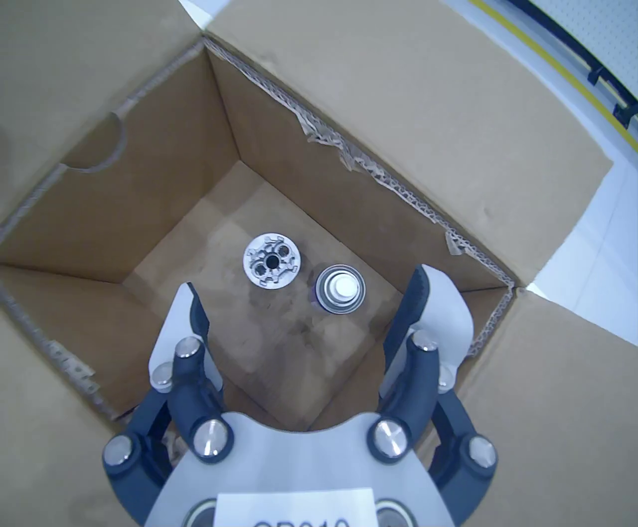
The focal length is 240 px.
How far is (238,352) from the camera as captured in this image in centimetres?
28.2

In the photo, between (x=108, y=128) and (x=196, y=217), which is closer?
(x=108, y=128)

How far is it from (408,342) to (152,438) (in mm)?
86

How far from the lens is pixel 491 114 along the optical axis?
16.4 centimetres

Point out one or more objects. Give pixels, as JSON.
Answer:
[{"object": "upright blue spray can", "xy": [339, 289]}]

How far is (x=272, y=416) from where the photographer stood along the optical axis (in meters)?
0.28

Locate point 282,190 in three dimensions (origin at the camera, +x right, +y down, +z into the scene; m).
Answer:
(-0.046, -0.092, 0.305)

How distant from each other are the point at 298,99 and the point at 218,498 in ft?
0.67

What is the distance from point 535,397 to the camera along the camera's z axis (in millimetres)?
142

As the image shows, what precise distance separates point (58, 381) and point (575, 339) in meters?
0.32

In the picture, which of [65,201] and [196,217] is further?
[196,217]

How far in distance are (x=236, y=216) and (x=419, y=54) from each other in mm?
247

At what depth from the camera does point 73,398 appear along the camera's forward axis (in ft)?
0.41

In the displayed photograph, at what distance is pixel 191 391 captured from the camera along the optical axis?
7.1cm

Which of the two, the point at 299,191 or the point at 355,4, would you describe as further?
the point at 299,191

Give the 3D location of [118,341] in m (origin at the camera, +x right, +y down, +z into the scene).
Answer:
(-0.166, 0.065, 0.193)

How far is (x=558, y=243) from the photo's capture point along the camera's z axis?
6.42 inches

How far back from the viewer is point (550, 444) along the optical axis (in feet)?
0.43
